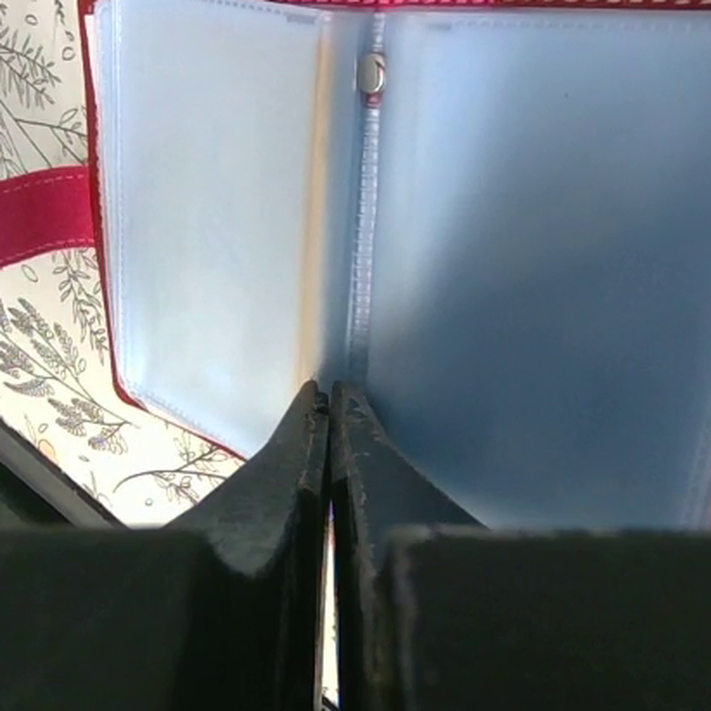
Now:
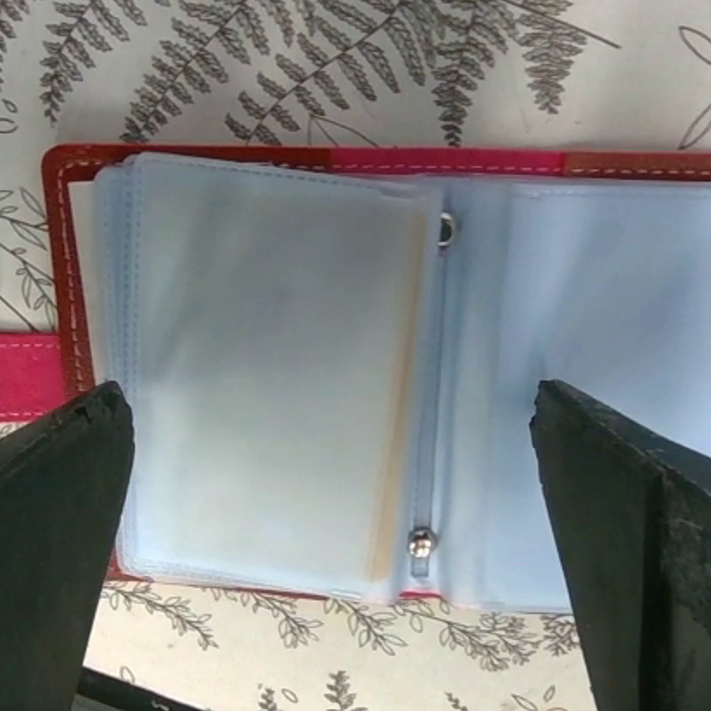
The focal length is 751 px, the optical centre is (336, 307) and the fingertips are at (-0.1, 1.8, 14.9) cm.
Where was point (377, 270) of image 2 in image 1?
[288, 103]
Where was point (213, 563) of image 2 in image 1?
[172, 397]
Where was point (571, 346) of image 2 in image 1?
[490, 212]
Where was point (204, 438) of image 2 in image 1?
[169, 271]
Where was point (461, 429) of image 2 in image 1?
[378, 295]
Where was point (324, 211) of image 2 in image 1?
[244, 39]
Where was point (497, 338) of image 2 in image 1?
[410, 196]
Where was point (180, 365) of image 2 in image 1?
[151, 196]
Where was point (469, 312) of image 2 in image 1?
[388, 163]
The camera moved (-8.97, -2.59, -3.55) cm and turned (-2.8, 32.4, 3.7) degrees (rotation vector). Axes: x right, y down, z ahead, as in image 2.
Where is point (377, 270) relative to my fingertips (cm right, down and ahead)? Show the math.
In image 1: (288, 103)
Lens distortion: small
Without the rotation = (288, 103) rotated by (2.8, -32.4, -3.7) degrees = (-236, 28)
Parallax in x = -236 - 377 = -613 px
Pixels from centre = -236 - 336 = -572 px
Depth = (focal length * move right - pixels from centre * move ahead) / parallax = (751 * (-8.97) - (-572) * (-3.55)) / (-613) = (-6736.47 - 2030.6) / (-613) = -8767.07 / (-613) = 14.3 cm
Right of the camera = (x - centre x) * depth / focal length = (377 - 336) * 14.3 / 751 = 0.8 cm
Down from the camera = (y - centre y) * depth / focal length = (270 - 307) * 14.3 / 751 = -0.7 cm
Offset = (right, down, depth) - fingertips = (0.8, -0.7, 14.3) - (-0.1, 1.8, 14.9) = (0.9, -2.5, -0.6) cm
Would closing now pinch that exact spot? no
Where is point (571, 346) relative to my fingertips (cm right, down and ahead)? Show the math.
In image 1: (490, 212)
Lens distortion: small
Without the rotation = (490, 212) rotated by (2.8, -32.4, -3.7) degrees = (42, 172)
Parallax in x = 42 - 571 = -529 px
Pixels from centre = 42 - 336 = -294 px
Depth = (focal length * move right - pixels from centre * move ahead) / parallax = (751 * (-8.97) - (-294) * (-3.55)) / (-529) = (-6736.47 - 1043.7) / (-529) = -7780.17 / (-529) = 14.7 cm
Right of the camera = (x - centre x) * depth / focal length = (571 - 336) * 14.7 / 751 = 4.6 cm
Down from the camera = (y - centre y) * depth / focal length = (346 - 307) * 14.7 / 751 = 0.8 cm
Offset = (right, down, depth) - fingertips = (4.6, 0.8, 14.7) - (-0.1, 1.8, 14.9) = (4.7, -1.0, -0.2) cm
Would closing now pinch that exact spot? maybe
